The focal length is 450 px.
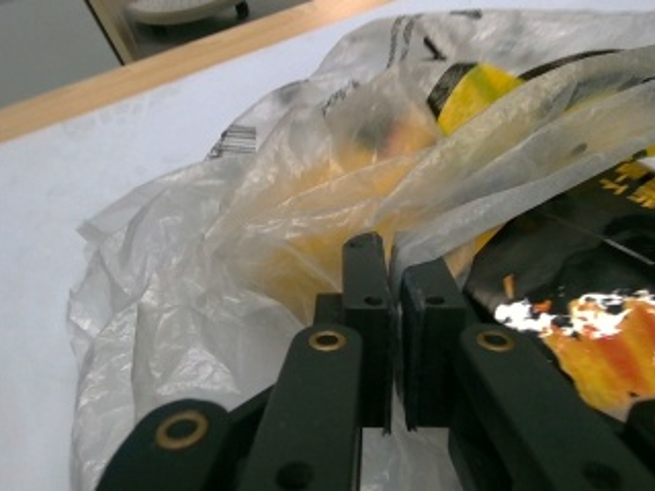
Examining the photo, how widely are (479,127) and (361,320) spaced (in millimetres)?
66

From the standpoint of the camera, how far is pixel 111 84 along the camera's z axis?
376 mm

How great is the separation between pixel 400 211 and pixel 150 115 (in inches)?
10.18

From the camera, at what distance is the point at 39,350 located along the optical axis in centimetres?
20.9

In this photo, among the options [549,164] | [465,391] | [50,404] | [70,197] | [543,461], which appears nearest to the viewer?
[543,461]

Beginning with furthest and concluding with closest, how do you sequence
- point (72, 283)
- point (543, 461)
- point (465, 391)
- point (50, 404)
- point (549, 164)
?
1. point (72, 283)
2. point (50, 404)
3. point (549, 164)
4. point (465, 391)
5. point (543, 461)

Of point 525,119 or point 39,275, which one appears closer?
point 525,119

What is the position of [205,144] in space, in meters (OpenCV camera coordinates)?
(-0.078, -0.065, 0.286)

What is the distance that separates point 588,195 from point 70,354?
0.707 ft

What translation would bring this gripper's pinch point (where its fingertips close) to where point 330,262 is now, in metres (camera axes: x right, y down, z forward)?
(-0.012, -0.002, 0.019)

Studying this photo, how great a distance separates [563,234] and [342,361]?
6.7 cm

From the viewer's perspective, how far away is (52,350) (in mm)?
208

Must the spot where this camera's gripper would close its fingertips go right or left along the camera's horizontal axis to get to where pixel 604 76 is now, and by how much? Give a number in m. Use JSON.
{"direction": "right", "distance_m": 0.062}

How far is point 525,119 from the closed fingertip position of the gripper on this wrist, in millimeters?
57

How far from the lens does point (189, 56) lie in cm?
38.2

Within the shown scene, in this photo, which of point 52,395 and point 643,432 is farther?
point 52,395

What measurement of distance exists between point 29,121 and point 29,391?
260mm

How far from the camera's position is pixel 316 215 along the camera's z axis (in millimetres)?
136

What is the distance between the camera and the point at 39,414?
189 mm

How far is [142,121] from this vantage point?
313 mm

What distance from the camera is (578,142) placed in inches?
4.15

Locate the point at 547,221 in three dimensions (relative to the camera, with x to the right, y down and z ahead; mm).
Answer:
(54, -6, 107)

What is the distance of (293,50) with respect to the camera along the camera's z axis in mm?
344

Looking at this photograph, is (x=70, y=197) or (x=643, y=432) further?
(x=70, y=197)

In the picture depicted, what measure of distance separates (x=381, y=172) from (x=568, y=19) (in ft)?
0.338

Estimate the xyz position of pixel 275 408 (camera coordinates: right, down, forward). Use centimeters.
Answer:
(-0.7, 2.1, 5.8)

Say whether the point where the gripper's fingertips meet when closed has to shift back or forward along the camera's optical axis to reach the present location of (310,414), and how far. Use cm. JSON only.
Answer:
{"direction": "back", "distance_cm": 5.7}
